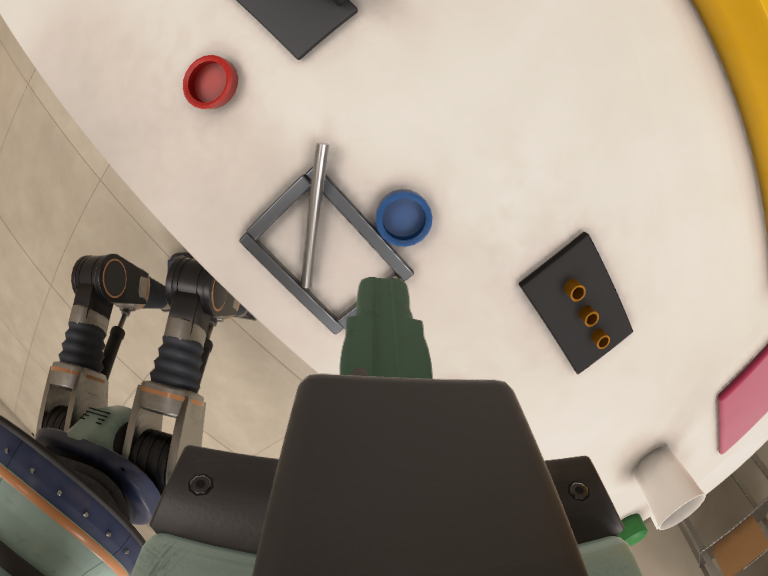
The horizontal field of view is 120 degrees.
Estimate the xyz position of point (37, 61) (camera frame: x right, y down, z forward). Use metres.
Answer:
(-0.358, -0.234, 0.201)

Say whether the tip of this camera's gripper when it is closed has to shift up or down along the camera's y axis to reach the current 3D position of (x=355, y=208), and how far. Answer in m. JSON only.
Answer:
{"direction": "up", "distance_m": 0.065}

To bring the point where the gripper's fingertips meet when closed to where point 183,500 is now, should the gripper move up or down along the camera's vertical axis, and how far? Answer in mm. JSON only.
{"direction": "down", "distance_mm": 32}

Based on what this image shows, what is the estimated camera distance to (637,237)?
0.974ft

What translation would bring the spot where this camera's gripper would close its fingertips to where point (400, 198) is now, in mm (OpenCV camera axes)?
(13, -70, 101)

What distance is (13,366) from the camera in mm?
1312

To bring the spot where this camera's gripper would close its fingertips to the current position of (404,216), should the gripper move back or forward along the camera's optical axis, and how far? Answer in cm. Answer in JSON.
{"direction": "forward", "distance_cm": 11.8}

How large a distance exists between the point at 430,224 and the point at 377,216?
0.04 m

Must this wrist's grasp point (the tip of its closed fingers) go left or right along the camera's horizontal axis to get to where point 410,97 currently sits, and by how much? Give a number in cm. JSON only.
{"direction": "right", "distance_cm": 2.1}

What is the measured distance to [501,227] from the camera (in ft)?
0.96

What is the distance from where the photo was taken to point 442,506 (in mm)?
31

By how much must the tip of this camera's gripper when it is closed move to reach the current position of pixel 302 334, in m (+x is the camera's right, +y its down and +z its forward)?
(-0.075, 0.040, 0.165)

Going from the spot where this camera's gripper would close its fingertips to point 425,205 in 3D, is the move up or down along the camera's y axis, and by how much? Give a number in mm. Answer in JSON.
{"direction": "up", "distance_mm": 65}

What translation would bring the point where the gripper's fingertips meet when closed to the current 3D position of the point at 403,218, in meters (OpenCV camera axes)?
(0.016, -0.058, 0.119)

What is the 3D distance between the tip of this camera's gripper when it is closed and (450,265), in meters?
0.15

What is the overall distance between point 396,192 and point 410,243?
0.136ft

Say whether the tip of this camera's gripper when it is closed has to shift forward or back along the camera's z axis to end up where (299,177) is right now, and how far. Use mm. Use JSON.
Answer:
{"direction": "forward", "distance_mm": 97}

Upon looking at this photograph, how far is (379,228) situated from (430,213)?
0.04 m

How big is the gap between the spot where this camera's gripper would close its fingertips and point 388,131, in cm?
15.3

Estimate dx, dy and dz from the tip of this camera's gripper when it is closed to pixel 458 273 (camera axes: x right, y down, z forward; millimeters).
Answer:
(65, -15, 142)
